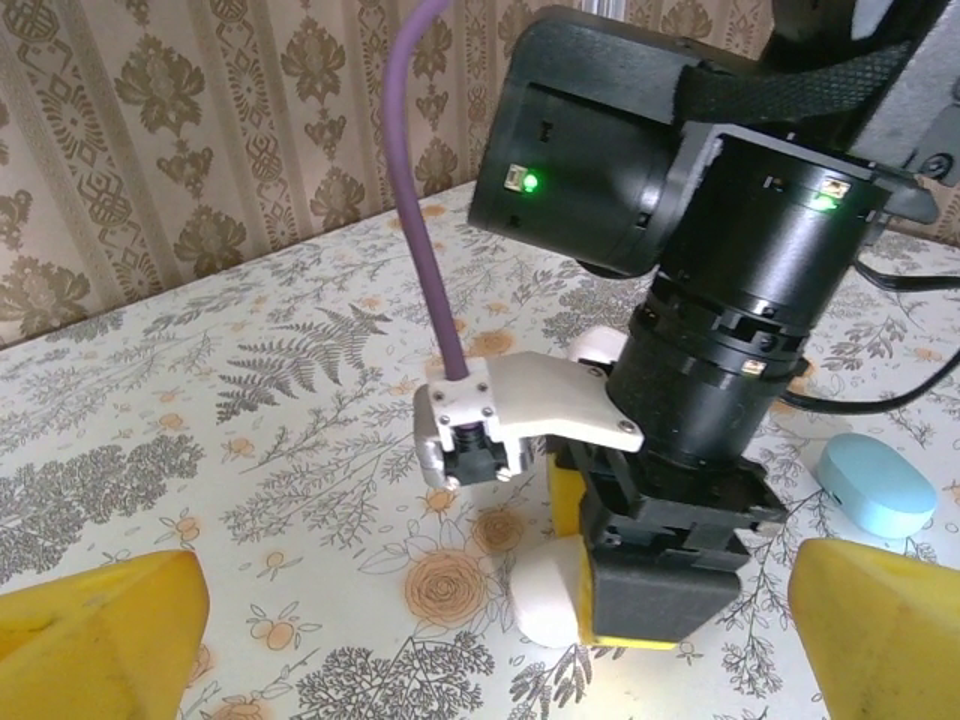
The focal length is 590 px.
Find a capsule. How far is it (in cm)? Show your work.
Location: (875, 483)
Opposite edges: (846, 514), (902, 458)
Apparent size = √((902 - 846)² + (514 - 458)²) = 79 px
Actual size ≈ 4.4 cm
Depth = focal length × actual size / apparent size = 590 × 4.4 / 79 = 32.9 cm
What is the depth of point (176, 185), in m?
0.504
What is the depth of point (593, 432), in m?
0.201
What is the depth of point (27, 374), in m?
0.424
